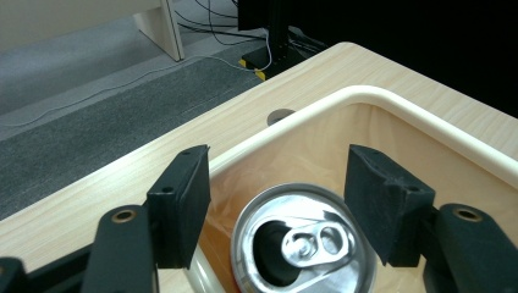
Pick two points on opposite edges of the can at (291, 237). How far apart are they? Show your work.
Actual size ≈ 4.1 cm
Opposite edges: (232, 237), (364, 237)
Apparent size = 364 - 232 = 132 px
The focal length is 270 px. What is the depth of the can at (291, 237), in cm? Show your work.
Distance from the camera = focal length · actual size / apparent size = 270 · 4.1 / 132 = 8.4 cm
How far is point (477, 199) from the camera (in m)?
0.154
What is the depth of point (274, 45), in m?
1.483
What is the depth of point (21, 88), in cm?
142.4
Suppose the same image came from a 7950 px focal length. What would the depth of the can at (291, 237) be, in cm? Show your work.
Distance from the camera = focal length · actual size / apparent size = 7950 · 4.1 / 132 = 246.9 cm
